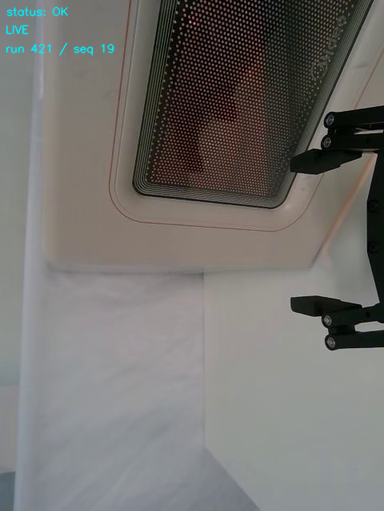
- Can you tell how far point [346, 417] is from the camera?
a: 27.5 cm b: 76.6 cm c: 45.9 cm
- a
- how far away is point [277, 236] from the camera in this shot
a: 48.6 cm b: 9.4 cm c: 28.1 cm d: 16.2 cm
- c
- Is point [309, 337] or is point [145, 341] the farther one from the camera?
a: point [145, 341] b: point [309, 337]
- a
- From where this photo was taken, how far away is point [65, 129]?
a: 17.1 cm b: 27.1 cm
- a
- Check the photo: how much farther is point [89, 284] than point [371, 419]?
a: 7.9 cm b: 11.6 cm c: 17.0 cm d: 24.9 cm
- d
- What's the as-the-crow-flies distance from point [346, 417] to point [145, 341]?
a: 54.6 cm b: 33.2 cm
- b
